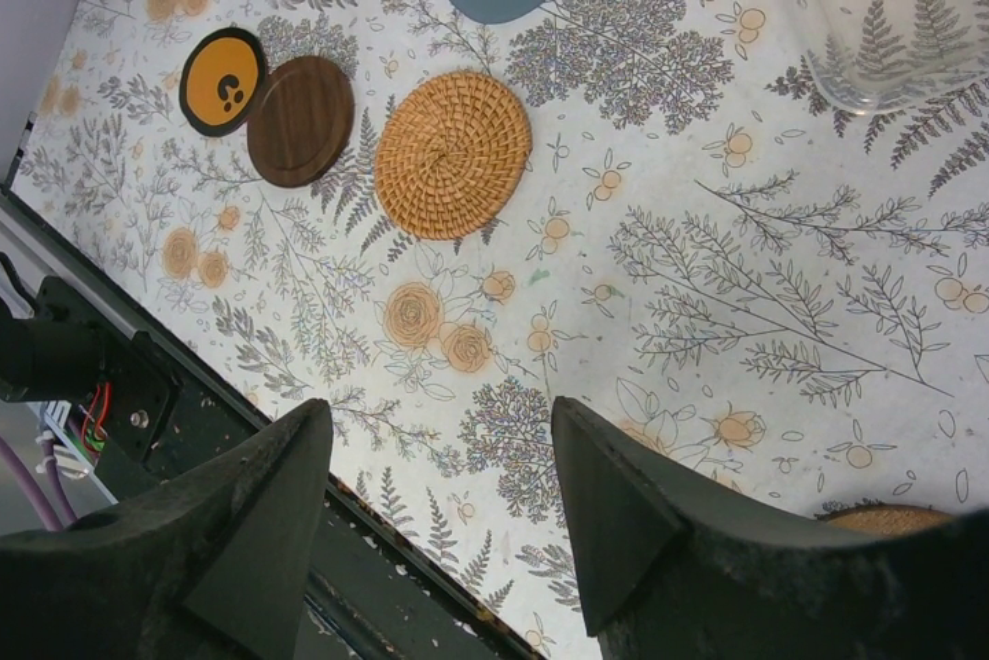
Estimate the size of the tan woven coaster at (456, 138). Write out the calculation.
Actual span: about 9.8 cm
Opposite edges: (412, 232), (490, 77)
Apparent span = sqrt((490 - 412)^2 + (232 - 77)^2) = 174 px
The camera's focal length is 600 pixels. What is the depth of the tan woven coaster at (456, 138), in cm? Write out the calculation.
Depth = focal length * actual span / apparent span = 600 * 9.8 / 174 = 33.8 cm
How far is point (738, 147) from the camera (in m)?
0.280
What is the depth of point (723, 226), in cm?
28.0
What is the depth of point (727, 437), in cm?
27.4
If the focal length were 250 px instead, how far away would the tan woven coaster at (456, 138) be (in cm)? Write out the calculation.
Depth = focal length * actual span / apparent span = 250 * 9.8 / 174 = 14.1 cm
